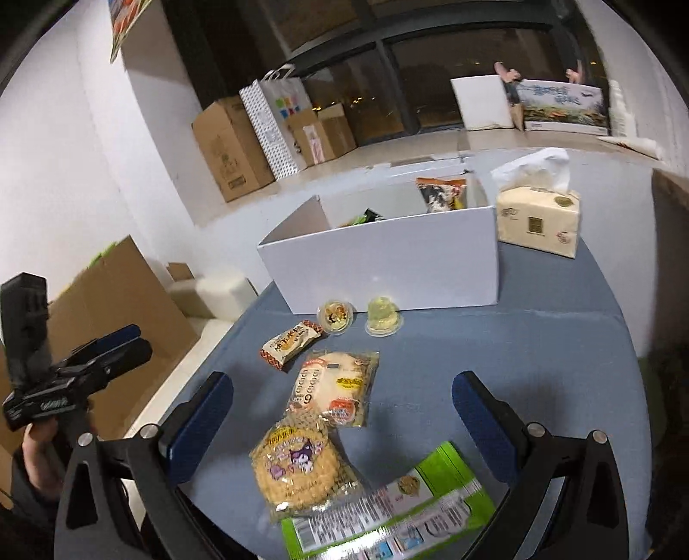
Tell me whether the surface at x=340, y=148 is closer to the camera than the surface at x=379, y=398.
No

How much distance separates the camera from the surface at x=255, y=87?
The camera is 66.7 cm from the surface at x=255, y=87.

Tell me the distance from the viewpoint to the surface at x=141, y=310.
Approximately 72.6 cm.

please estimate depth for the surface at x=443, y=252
Its depth is about 25.1 cm.

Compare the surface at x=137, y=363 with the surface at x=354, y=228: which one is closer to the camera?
The nearer one is the surface at x=137, y=363.

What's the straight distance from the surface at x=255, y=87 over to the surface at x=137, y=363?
About 94.7 cm apart.

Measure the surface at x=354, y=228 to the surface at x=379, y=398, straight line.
Somewhere around 17.0 cm.

